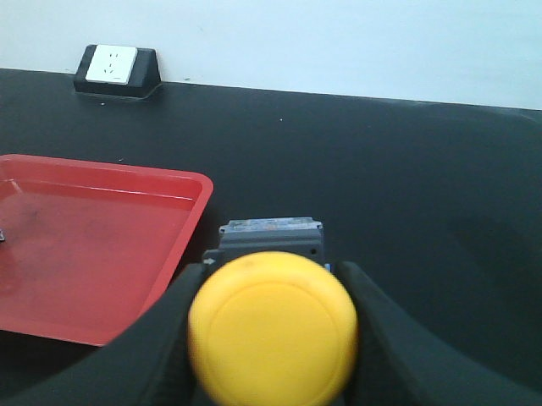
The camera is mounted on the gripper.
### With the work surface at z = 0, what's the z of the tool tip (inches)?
10.1 inches

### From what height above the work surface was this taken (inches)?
13.9 inches

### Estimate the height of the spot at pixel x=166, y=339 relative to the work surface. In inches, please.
11.1 inches

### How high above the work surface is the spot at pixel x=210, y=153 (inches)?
0.0 inches

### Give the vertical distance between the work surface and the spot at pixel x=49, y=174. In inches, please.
0.7 inches

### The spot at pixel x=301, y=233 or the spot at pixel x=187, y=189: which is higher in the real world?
the spot at pixel x=301, y=233

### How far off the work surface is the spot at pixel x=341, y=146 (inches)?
0.0 inches

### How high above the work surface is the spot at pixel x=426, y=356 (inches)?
11.3 inches

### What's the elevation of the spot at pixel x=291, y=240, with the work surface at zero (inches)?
10.1 inches

